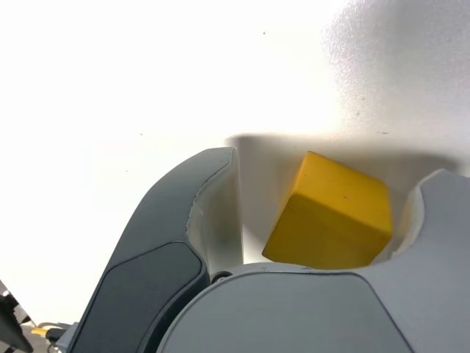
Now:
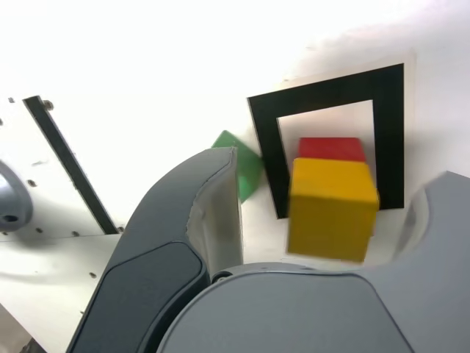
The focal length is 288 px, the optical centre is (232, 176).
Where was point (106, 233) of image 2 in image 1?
out of view
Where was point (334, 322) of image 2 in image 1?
on the gripper
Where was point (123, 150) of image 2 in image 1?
out of view
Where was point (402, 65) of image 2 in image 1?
out of view
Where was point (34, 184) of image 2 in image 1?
out of view
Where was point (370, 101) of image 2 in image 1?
out of view
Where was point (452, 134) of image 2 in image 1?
out of view
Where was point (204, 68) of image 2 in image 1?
out of view
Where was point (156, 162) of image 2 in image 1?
out of view
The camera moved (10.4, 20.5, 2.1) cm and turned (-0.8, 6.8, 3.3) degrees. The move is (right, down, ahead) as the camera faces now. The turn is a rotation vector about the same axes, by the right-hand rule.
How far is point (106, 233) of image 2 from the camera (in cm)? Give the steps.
Match in image 1: out of view, so can't triangulate
Estimated depth ≈ 30.8 cm
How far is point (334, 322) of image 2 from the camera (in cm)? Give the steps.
Match in image 1: it moves with the camera, so can't triangulate
Estimated depth ≈ 5.1 cm
